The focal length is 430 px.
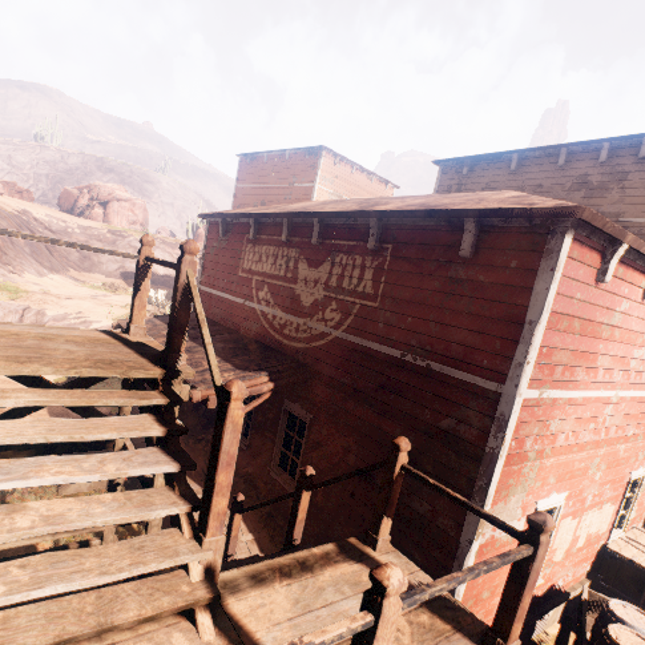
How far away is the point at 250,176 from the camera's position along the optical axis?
3009cm

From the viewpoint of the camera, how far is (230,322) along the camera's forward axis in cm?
1111

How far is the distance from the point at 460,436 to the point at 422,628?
2823 millimetres

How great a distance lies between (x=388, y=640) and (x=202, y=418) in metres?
11.8

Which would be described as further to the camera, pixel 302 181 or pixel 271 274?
pixel 302 181

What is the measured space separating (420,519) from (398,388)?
191 centimetres

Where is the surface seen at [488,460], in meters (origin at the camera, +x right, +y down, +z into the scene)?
(2.06, 1.75, 5.42)

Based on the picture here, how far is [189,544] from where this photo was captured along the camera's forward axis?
116 inches

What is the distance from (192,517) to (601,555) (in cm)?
975

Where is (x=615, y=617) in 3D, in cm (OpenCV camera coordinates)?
(425, 433, 630)

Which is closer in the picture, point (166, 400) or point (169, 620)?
point (169, 620)

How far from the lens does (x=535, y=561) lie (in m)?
3.08

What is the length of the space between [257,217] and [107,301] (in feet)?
68.4

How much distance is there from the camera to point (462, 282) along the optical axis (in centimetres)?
604

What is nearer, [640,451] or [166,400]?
[166,400]

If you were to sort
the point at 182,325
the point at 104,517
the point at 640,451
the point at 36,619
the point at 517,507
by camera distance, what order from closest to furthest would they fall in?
the point at 36,619 < the point at 104,517 < the point at 182,325 < the point at 517,507 < the point at 640,451

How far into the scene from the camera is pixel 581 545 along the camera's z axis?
8.15m

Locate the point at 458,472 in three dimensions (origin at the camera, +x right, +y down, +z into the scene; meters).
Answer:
(1.80, 2.03, 5.74)

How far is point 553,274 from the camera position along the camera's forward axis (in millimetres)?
5149

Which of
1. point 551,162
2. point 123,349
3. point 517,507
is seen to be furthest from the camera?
point 551,162

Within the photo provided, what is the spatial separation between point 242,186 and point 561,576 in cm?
2866

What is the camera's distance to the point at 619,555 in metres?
8.70

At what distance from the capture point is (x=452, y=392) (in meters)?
5.93
